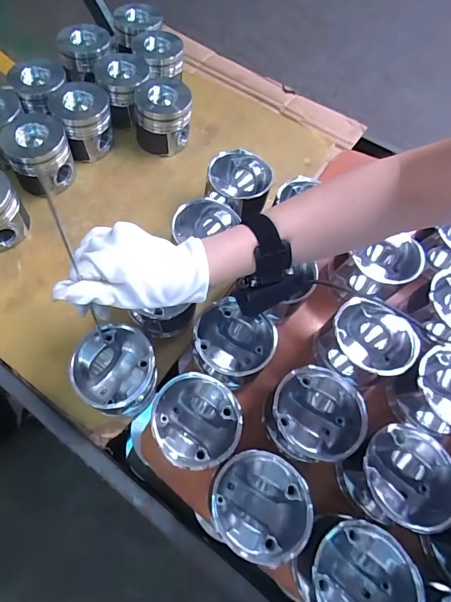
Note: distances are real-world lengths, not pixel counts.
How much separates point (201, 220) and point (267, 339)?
189mm

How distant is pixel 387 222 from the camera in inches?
14.76

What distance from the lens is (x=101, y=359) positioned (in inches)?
17.56

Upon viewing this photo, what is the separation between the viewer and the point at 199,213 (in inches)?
20.86

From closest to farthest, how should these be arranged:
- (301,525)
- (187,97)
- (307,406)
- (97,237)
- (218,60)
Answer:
(97,237)
(301,525)
(307,406)
(187,97)
(218,60)

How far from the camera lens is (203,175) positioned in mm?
650

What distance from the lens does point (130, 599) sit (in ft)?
3.02

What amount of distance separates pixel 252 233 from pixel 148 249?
101 millimetres

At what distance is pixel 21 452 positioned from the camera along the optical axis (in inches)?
38.60

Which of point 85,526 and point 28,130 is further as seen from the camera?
point 85,526

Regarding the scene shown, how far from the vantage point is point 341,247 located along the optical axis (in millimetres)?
396

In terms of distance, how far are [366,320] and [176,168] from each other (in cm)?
38.9

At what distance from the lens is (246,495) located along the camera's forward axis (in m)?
0.43

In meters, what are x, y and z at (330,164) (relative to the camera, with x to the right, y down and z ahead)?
(0.181, -0.247, 0.694)

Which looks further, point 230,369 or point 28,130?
point 28,130

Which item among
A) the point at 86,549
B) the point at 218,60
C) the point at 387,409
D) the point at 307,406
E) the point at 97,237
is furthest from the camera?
the point at 86,549

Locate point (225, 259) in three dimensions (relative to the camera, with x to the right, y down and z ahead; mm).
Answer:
(-3, -42, 362)

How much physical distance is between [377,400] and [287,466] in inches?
7.10

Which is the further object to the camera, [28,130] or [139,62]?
[139,62]

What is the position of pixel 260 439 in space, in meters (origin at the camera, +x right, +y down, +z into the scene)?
(0.039, 0.169, 0.494)

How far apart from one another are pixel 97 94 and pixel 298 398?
0.55 m

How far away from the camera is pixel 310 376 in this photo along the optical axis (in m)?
0.44

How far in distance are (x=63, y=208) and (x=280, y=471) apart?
1.536 feet
